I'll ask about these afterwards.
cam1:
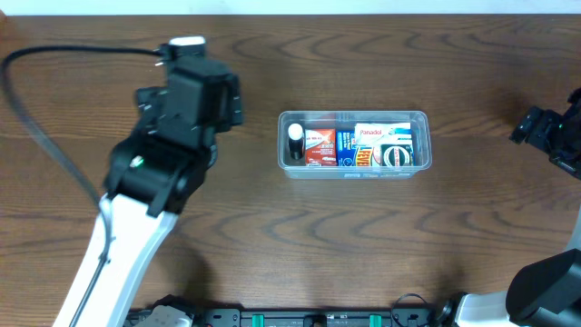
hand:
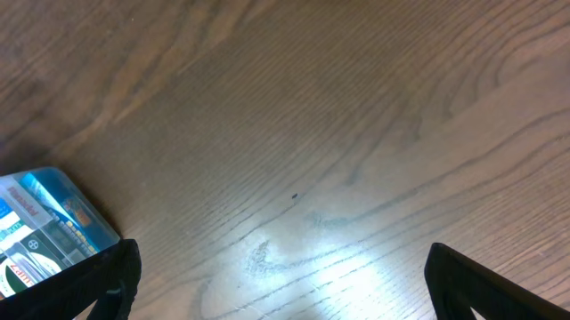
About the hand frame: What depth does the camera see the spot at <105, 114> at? About 27.1 cm.
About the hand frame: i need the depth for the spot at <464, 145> About 27.6 cm.
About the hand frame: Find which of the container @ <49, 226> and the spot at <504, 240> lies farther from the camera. The spot at <504, 240>.
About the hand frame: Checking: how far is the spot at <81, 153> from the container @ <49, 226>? About 7.2 cm.
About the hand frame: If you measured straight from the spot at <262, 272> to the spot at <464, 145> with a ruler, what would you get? About 23.8 cm.
